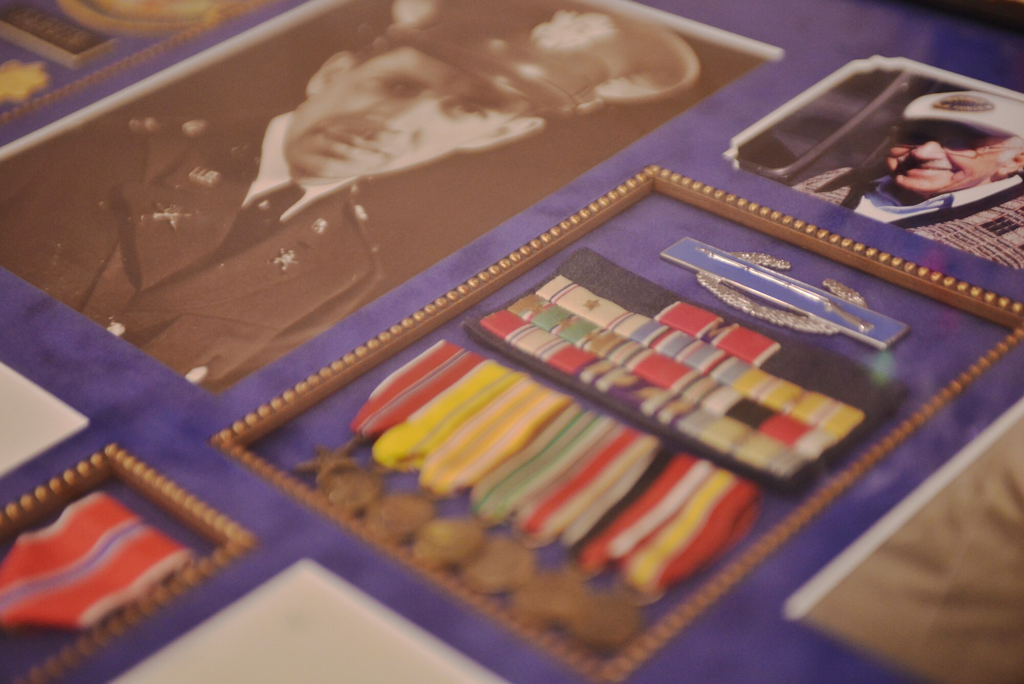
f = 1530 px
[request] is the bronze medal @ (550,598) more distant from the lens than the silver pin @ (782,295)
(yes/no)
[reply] no
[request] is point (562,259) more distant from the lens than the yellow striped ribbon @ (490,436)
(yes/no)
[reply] yes
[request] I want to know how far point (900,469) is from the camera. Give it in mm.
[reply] 412 millimetres
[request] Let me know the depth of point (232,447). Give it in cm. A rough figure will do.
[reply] 43 centimetres
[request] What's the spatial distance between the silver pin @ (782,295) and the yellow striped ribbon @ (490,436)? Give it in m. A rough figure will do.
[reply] 0.11 metres
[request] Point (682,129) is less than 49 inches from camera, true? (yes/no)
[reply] yes
